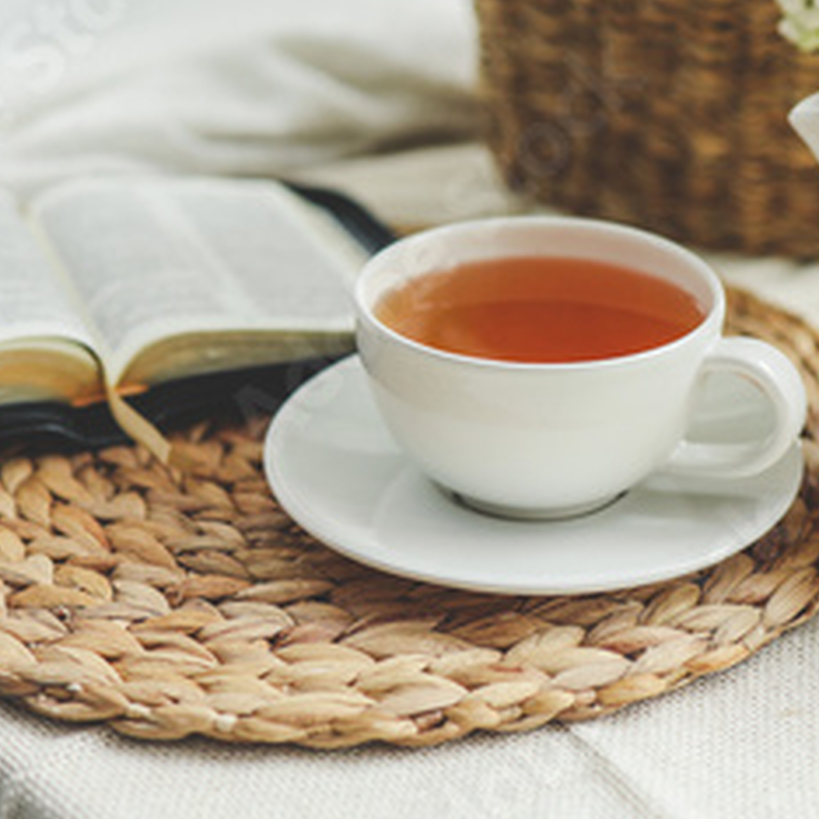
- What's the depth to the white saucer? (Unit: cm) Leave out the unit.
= 69.4
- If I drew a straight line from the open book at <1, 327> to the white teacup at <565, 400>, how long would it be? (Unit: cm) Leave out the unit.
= 20.5
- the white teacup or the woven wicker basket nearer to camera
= white teacup
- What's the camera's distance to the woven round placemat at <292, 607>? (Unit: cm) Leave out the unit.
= 69.6
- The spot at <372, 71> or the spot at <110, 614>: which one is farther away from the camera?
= spot at <372, 71>
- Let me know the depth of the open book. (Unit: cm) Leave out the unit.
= 77.4
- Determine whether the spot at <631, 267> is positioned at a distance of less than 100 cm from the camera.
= Yep.
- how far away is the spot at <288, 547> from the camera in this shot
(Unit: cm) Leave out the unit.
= 72.5
